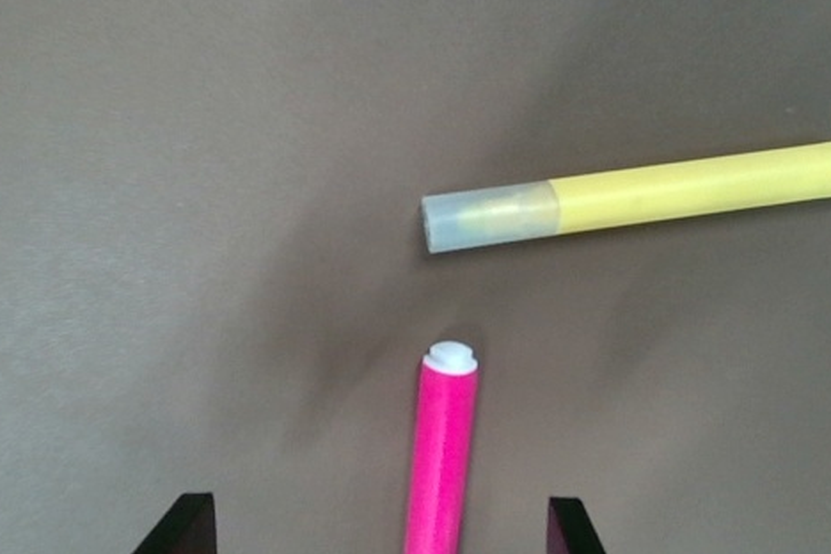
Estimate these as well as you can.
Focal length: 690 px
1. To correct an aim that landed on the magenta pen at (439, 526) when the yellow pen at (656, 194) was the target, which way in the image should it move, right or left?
Right.
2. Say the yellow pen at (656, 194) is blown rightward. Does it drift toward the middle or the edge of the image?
The edge.
